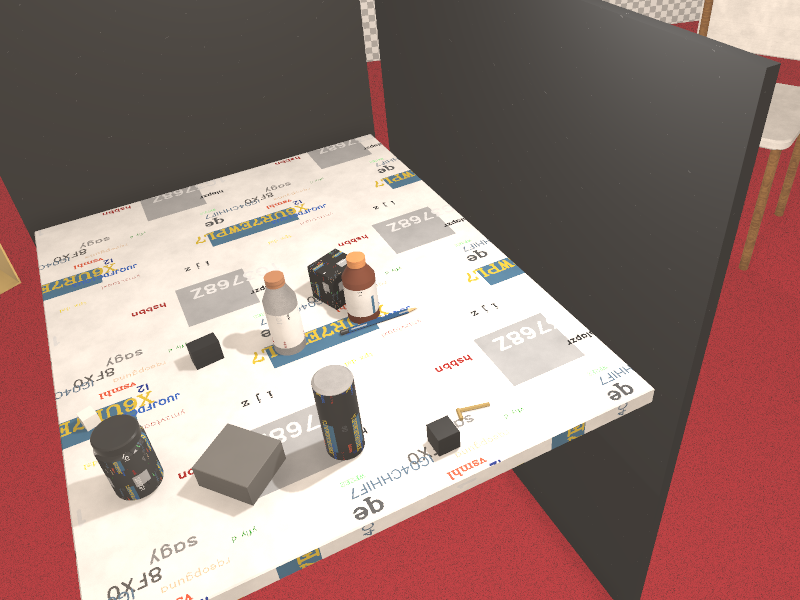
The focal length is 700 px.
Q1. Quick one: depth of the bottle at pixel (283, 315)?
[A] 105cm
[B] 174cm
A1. A

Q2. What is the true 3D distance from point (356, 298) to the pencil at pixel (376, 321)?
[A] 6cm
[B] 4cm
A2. A

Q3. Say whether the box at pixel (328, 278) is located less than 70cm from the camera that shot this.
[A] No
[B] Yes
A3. A

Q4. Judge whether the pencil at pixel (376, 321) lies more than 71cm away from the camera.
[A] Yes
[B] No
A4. A

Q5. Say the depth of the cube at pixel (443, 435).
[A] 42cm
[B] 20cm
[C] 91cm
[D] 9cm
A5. C

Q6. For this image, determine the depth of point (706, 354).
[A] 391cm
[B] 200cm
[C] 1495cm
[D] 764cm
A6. B

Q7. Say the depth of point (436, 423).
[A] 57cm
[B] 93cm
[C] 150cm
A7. B

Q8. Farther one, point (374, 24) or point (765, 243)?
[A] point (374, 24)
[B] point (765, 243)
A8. A

